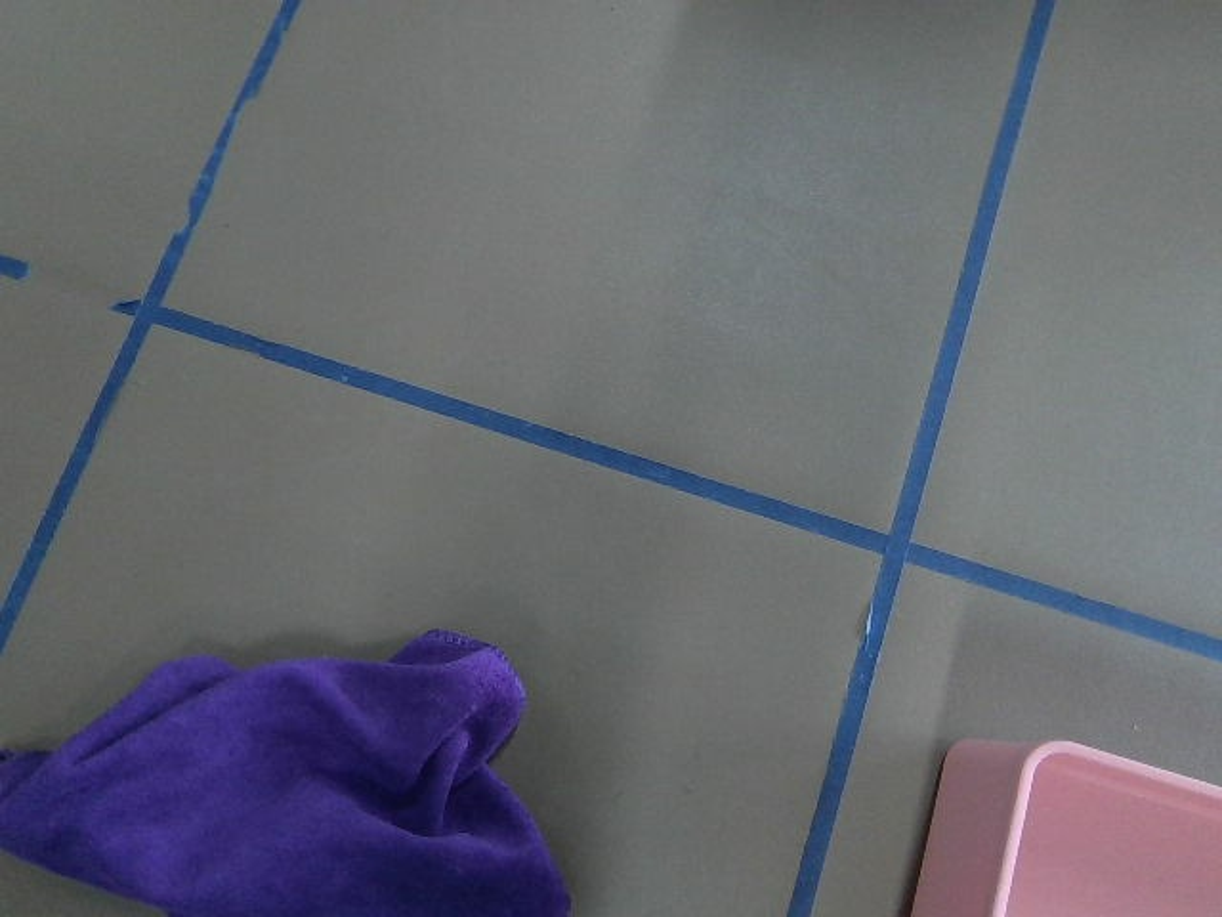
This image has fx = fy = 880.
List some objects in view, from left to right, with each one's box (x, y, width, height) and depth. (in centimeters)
1. purple cloth: [0, 632, 569, 285]; 39.2 cm
2. pink plastic bin: [913, 739, 309, 178]; 39.8 cm

